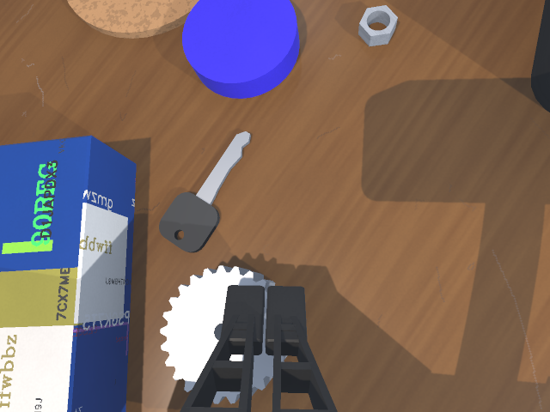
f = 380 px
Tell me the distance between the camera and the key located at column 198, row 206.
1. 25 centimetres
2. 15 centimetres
2. 15 centimetres
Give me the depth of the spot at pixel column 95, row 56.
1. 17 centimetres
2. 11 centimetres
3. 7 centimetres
1. 17 centimetres
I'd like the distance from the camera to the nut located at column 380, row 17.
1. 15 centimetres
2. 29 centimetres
1. 15 centimetres
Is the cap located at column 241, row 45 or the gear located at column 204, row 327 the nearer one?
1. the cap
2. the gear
2. the gear
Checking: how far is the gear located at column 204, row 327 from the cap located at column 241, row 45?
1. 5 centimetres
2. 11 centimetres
2. 11 centimetres
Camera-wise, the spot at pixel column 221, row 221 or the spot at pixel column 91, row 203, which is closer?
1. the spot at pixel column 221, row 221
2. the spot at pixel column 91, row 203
2. the spot at pixel column 91, row 203
